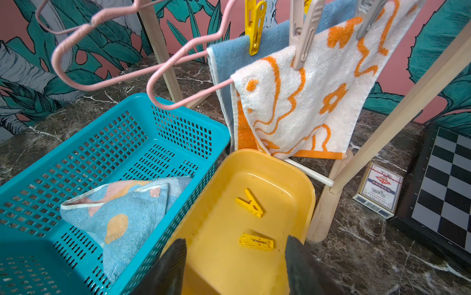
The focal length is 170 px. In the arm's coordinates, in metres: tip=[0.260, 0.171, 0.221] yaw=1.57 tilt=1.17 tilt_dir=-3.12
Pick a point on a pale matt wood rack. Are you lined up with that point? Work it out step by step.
Pale matt wood rack: at (407, 105)
Going straight down, the gripper lands at: (238, 280)
Error right in the picture ~ 0.173 m
Error up in the picture ~ 0.120 m
Picture right, in the arm's axes = (cos(yaw), sin(yaw)) = (cos(1.57), sin(1.57)) = (0.001, 1.000)
Picture up, in the arm's axes = (-sin(yaw), cos(yaw)) = (-1.000, 0.001)
Move = error right * picture right + error up * picture up = 0.173 * (0.001, 1.000) + 0.120 * (-1.000, 0.001) = (-0.120, 0.173) m
New position = tip + move = (0.260, 0.171) + (-0.120, 0.173) = (0.140, 0.344) m
Length of the move = sqrt((-0.120)**2 + 0.173**2) = 0.211 m
Lined up (within 0.02 m)? 0.211 >= 0.02, so no
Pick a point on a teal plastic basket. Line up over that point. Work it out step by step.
Teal plastic basket: at (114, 143)
Going straight down, the gripper lands at: (238, 280)
Error right in the picture ~ -0.263 m
Error up in the picture ~ 0.215 m
Picture right, in the arm's axes = (cos(yaw), sin(yaw)) = (cos(1.57), sin(1.57)) = (0.001, 1.000)
Picture up, in the arm's axes = (-sin(yaw), cos(yaw)) = (-1.000, 0.001)
Move = error right * picture right + error up * picture up = -0.263 * (0.001, 1.000) + 0.215 * (-1.000, 0.001) = (-0.215, -0.263) m
New position = tip + move = (0.260, 0.171) + (-0.215, -0.263) = (0.045, -0.092) m
Length of the move = sqrt((-0.215)**2 + (-0.263)**2) = 0.340 m
Lined up before moving (within 0.02 m)? 0.340 >= 0.02, so no
